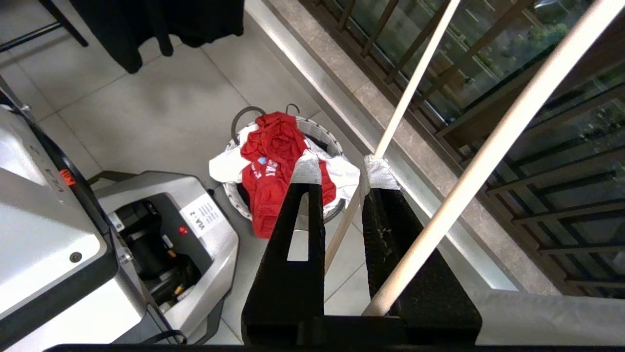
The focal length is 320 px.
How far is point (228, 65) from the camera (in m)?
1.34
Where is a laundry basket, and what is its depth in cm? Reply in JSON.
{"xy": [311, 128], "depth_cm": 102.6}
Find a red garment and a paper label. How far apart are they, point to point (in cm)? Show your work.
Red garment: at (274, 147), depth ≈ 91.2 cm
Paper label: at (200, 213), depth ≈ 95.9 cm
Offset in the image plane ≈ 29.9 cm
Depth offset = 95.9 - 91.2 = 4.7 cm
Straight-line distance = √(offset in the image plane² + depth offset²) = √(29.9² + 4.7²) = 30.3 cm
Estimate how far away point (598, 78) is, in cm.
64.6
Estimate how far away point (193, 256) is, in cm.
93.1
